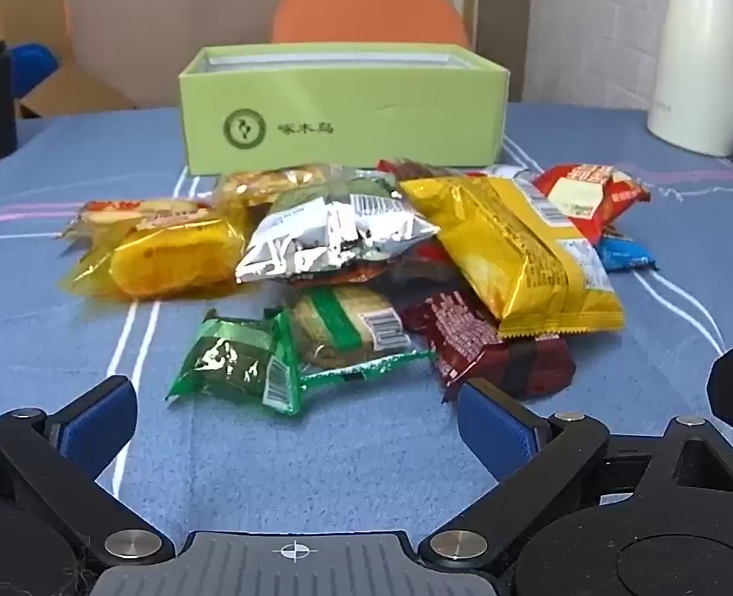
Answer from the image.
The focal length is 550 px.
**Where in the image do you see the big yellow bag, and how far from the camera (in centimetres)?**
(521, 249), 24.0 centimetres

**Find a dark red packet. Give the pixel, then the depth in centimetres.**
(482, 351), 23.2 centimetres

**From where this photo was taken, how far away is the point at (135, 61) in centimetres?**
91.0 centimetres

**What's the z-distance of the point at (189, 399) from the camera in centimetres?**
23.7 centimetres

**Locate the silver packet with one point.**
(334, 233)

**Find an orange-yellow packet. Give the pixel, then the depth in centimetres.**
(164, 255), 27.9 centimetres

